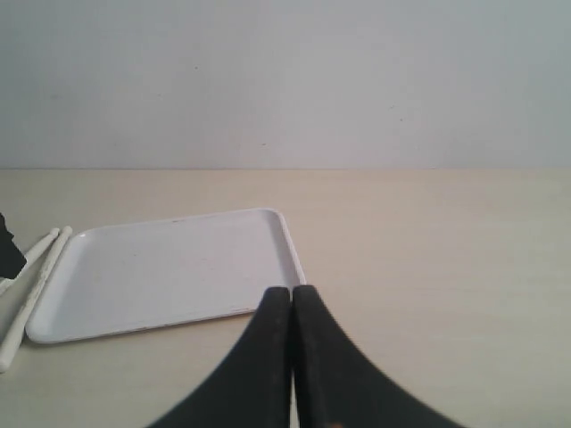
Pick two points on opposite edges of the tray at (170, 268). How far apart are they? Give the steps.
Physical size ≈ 26.6 cm
Edges: (44, 290), (294, 252)
Size in pixels = √((294 - 44)² + (290 - 252)²) = 253 px
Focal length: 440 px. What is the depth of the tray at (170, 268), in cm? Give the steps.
Distance = focal length · physical size / size in pixels = 440 · 26.6 / 253 = 46.3 cm
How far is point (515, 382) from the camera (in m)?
0.338
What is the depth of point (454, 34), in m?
0.583
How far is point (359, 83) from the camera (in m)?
0.631
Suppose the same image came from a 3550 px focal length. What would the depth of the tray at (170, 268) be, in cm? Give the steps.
Distance = focal length · physical size / size in pixels = 3550 · 26.6 / 253 = 373.2 cm
